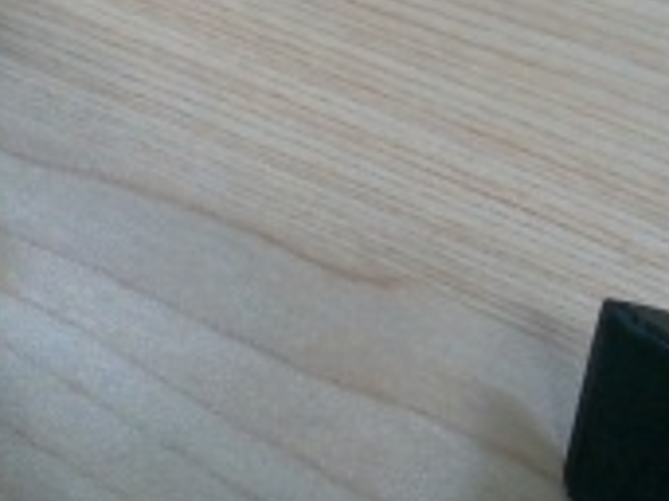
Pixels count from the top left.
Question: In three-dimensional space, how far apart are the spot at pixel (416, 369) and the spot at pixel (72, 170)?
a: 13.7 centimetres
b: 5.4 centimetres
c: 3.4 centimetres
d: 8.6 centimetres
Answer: b

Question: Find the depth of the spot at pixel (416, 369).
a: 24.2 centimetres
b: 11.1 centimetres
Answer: b

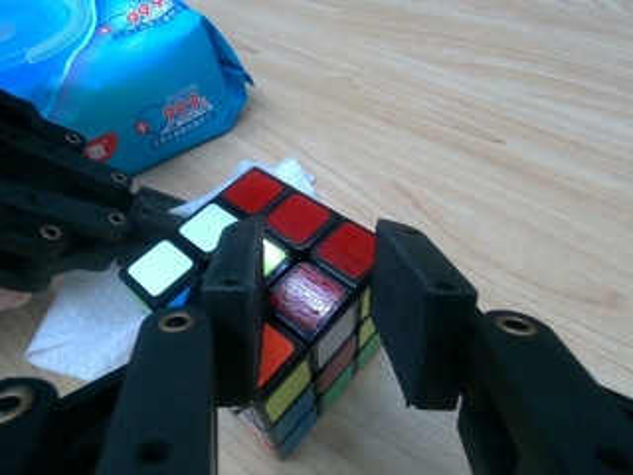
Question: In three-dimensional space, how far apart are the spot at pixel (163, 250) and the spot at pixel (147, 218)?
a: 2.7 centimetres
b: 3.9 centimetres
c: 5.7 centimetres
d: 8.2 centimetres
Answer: b

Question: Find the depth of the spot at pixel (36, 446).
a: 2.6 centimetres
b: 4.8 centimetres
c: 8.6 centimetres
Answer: b

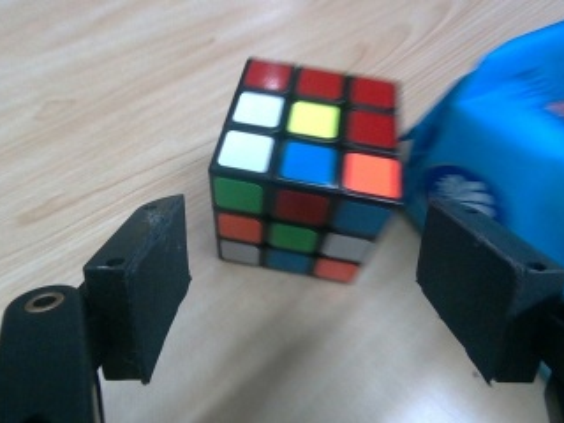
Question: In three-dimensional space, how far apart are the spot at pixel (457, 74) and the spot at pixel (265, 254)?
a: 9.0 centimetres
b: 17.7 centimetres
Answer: b

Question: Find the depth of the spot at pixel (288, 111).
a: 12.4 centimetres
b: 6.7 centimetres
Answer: a

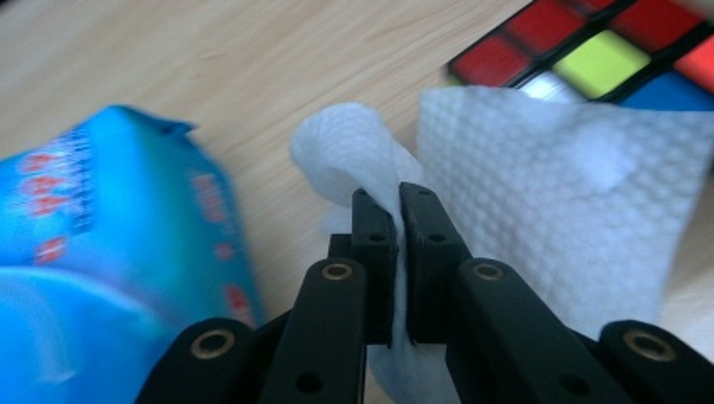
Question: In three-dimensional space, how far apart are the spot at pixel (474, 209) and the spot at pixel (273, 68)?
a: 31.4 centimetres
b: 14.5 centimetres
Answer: b

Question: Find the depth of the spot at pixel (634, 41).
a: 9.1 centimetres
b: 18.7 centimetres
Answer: a

